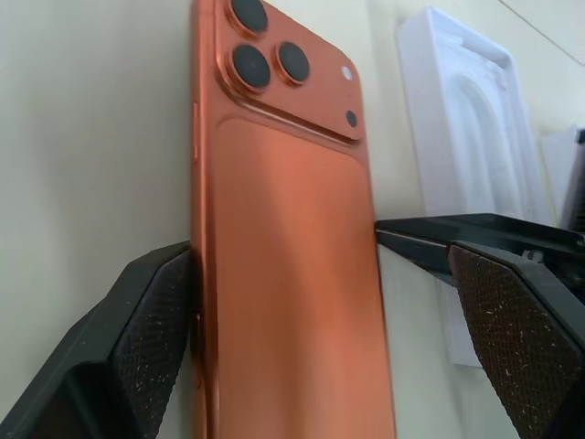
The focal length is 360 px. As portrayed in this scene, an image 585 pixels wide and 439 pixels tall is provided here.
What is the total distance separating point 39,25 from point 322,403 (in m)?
0.126

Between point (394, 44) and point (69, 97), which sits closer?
point (69, 97)

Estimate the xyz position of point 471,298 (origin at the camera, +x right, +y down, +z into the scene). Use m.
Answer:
(0.045, 0.020, 0.090)

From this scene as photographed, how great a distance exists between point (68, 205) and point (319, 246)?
0.070 metres

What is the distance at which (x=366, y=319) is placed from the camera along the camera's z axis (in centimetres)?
12.5

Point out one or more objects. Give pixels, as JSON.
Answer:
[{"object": "white insert", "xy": [466, 137]}]

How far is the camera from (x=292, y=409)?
0.315 feet

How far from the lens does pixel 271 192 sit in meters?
0.104

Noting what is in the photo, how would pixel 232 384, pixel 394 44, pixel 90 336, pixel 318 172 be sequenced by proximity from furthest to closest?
pixel 394 44 > pixel 318 172 > pixel 232 384 > pixel 90 336

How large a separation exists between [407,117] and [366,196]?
78 millimetres

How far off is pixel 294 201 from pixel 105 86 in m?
0.061

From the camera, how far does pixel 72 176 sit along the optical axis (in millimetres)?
87

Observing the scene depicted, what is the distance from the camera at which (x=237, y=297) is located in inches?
3.52

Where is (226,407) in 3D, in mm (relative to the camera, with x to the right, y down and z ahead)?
(-15, 43, 83)

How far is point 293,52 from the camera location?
0.119 m

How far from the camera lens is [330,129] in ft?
0.415

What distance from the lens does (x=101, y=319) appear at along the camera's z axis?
0.201 feet

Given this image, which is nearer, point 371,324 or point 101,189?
point 101,189
